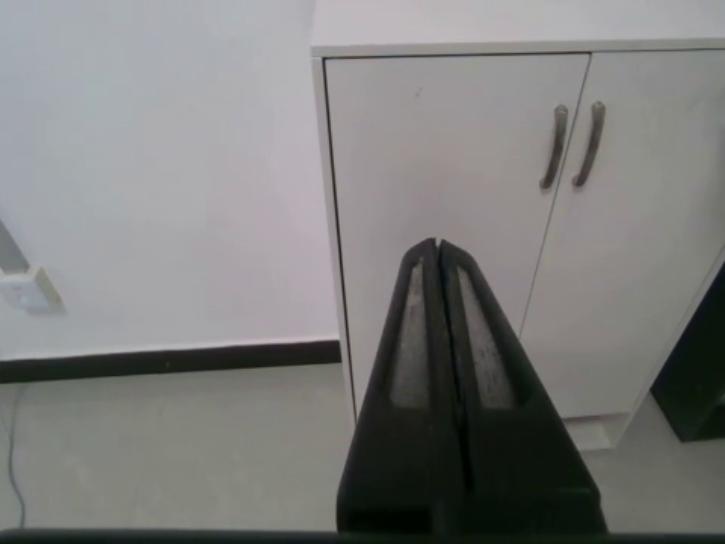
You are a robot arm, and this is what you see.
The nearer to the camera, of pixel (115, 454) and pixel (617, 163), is pixel (617, 163).
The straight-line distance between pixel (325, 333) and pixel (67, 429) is 52.5 centimeters.
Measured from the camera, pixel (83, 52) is 64.7 centimeters away.
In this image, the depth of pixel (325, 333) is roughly 101.5 centimeters.
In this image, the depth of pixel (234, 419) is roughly 97.7 centimeters.
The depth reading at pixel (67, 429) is 98.3 centimeters.
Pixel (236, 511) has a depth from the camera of 85.2 centimeters.
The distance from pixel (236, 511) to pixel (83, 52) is 72.9 centimeters.
